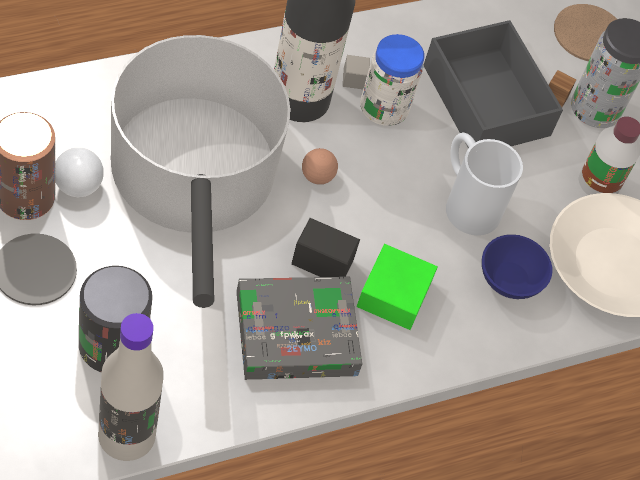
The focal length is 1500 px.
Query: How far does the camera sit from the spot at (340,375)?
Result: About 1.65 m
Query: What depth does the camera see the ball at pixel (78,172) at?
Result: About 1.68 m
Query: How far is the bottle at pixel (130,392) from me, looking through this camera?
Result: About 1.44 m
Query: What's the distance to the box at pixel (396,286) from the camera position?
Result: About 1.68 m
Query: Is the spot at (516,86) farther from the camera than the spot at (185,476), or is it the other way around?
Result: The spot at (185,476)
